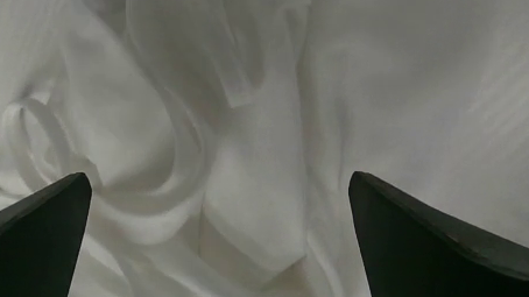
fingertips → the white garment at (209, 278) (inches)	1.8
